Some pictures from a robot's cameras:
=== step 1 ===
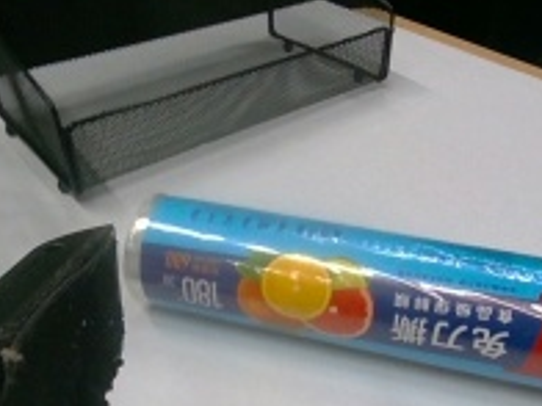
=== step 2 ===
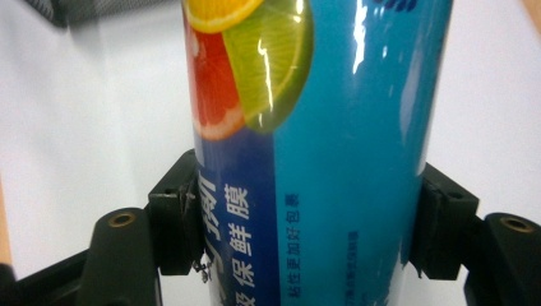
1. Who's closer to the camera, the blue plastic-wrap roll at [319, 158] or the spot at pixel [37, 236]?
the blue plastic-wrap roll at [319, 158]
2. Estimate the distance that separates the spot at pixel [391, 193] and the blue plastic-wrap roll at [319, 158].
0.020 m
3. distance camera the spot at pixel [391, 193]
0.063 m
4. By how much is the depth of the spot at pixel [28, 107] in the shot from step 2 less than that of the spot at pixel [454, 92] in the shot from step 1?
0.329 m
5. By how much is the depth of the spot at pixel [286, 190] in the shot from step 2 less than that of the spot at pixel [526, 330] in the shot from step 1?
0.191 m
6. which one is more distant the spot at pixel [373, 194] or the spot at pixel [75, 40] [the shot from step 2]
the spot at pixel [75, 40]
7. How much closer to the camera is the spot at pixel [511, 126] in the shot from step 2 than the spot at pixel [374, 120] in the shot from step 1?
0.258 m
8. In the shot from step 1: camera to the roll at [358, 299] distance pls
0.271 m
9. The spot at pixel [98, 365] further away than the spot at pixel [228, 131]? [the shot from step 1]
no
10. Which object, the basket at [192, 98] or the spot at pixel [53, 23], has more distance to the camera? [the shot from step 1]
the spot at pixel [53, 23]
